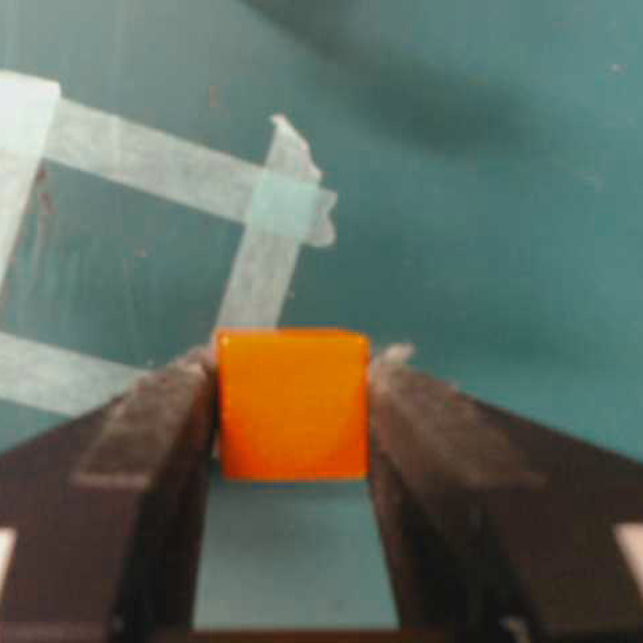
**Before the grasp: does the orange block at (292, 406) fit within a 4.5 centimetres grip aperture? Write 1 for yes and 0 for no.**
1

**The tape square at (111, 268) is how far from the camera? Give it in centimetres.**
16 centimetres

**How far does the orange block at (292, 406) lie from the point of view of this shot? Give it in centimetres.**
15 centimetres

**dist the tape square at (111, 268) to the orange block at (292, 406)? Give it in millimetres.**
45 millimetres

